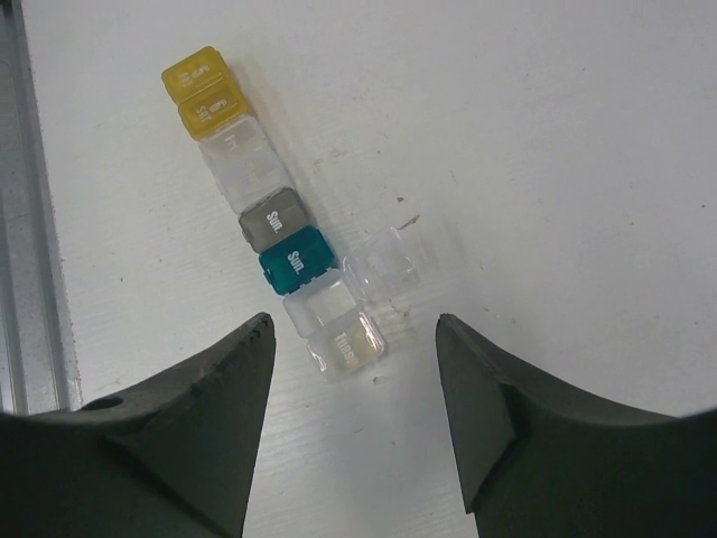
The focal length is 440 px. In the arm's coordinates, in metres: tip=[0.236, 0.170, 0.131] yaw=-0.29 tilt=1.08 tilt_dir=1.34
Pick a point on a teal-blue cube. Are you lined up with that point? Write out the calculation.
Teal-blue cube: pixel (303, 257)
Spot straight below the gripper: (379, 339)
Error right in the image ≈ -0.043 m
Error up in the image ≈ 0.046 m
Image right, in the arm's axes = (cos(yaw), sin(yaw)) = (cos(-0.29), sin(-0.29)) = (0.958, -0.286)
Image up, in the arm's axes = (-sin(yaw), cos(yaw)) = (0.286, 0.958)
Move = error right × image right + error up × image up = -0.043 × (0.958, -0.286) + 0.046 × (0.286, 0.958) = (-0.028, 0.056) m
Target = tip + move = (0.236, 0.170) + (-0.028, 0.056) = (0.208, 0.226) m
Length of the move = √((-0.028)² + 0.056²) = 0.063 m
Lined up (within 0.02 m)? 0.063 ≥ 0.02, so no
